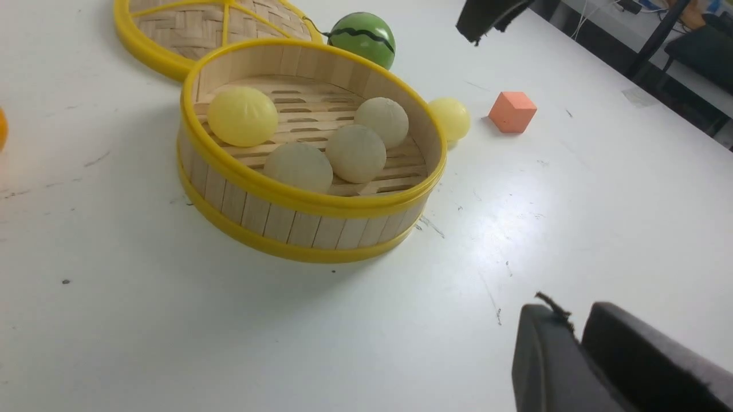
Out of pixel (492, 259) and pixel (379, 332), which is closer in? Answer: pixel (379, 332)
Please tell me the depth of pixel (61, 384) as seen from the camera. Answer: ~28.6 centimeters
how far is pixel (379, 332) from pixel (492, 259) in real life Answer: ~14.4 centimeters
